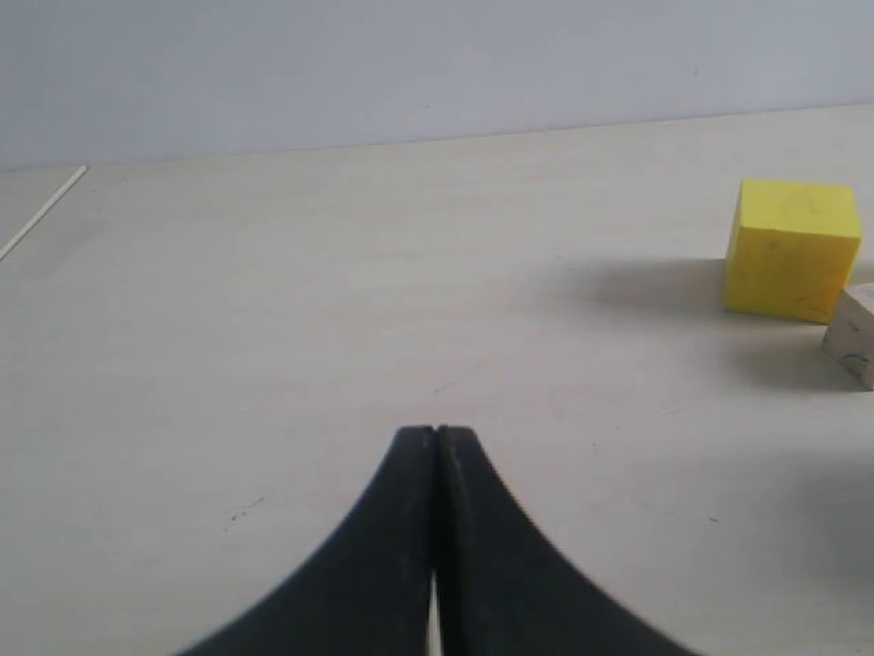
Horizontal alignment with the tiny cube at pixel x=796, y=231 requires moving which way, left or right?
That's right.
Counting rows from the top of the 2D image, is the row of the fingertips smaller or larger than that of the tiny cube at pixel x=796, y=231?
The row number is larger for the fingertips.
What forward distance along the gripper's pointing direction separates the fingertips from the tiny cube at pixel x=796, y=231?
Around 25.6 centimetres forward.
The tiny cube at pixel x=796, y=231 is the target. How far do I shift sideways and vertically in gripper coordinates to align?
You'd move 19.5 centimetres right and 2.4 centimetres down.
